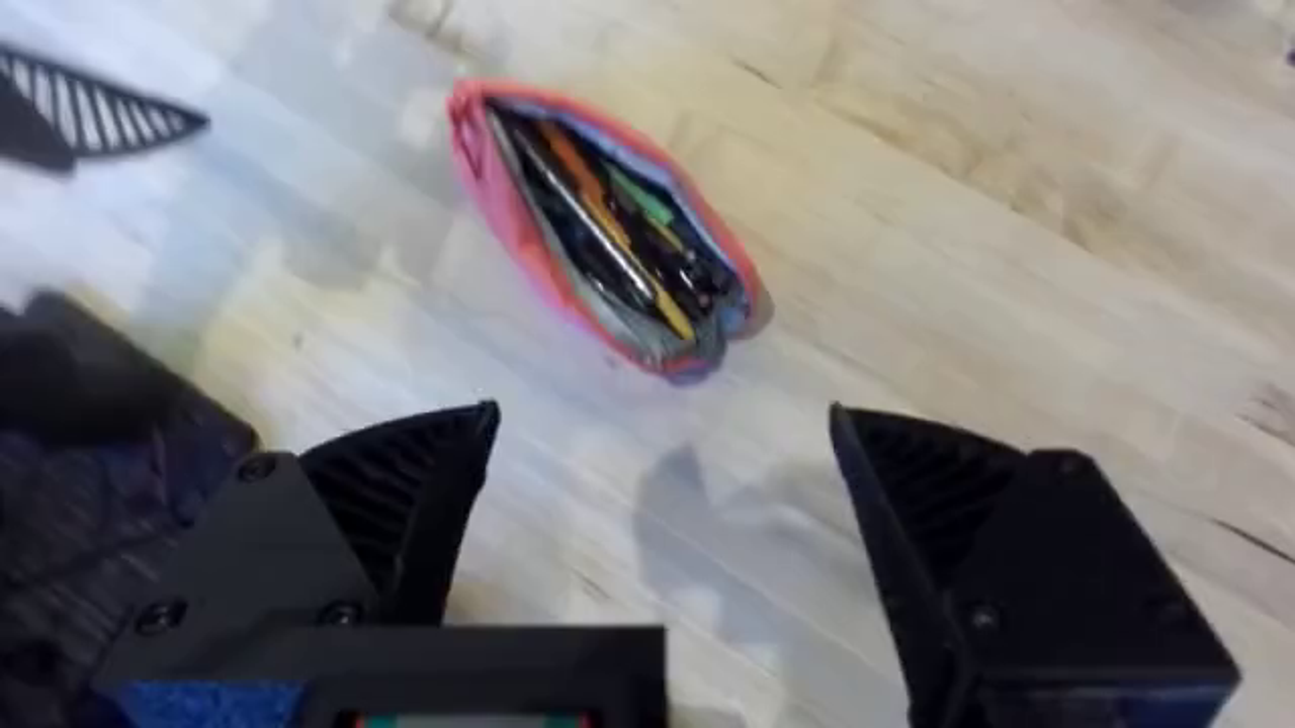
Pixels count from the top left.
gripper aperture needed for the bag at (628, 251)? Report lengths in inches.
4.1 in
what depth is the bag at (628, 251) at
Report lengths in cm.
43.8 cm
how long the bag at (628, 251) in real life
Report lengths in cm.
21.2 cm
